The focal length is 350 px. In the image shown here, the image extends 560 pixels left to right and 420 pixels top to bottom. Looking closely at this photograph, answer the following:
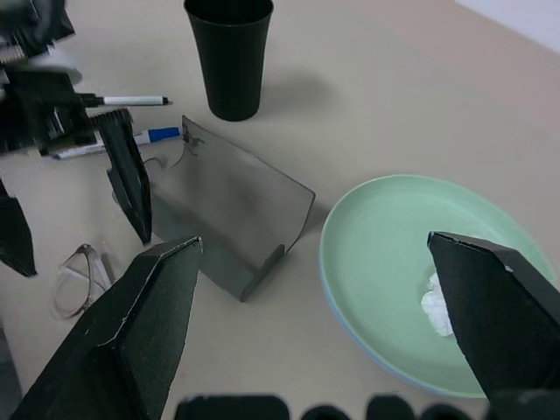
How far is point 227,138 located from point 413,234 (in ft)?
0.650

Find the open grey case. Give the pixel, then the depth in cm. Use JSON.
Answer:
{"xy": [232, 210], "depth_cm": 29.5}

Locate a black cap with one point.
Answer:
(90,100)

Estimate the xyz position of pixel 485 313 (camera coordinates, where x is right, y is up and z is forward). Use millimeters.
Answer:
(47, -23, 77)

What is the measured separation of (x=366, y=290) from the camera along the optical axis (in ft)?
0.864

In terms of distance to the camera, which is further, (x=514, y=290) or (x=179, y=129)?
(x=179, y=129)

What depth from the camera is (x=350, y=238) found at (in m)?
0.289

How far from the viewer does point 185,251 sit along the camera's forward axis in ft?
0.298

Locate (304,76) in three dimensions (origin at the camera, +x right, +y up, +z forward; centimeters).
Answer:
(3.5, 16.2, 41.7)

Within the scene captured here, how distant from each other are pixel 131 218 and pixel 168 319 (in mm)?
179

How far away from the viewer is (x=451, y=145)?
1.208ft

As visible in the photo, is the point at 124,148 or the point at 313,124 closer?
the point at 124,148

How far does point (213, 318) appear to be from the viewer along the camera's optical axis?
0.243 metres

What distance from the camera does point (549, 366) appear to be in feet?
0.200

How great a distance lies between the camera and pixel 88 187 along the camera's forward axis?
296mm

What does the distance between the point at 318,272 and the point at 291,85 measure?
0.781 ft

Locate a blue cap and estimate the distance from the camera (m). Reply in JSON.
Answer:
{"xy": [163, 135], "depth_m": 0.336}

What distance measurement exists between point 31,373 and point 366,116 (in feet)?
1.217

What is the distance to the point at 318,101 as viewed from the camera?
0.393 meters

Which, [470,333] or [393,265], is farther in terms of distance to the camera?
[393,265]

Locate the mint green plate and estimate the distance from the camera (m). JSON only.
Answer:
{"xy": [412, 237], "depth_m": 0.295}

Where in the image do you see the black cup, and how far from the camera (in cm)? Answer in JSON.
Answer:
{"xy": [228, 52], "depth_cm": 29.7}
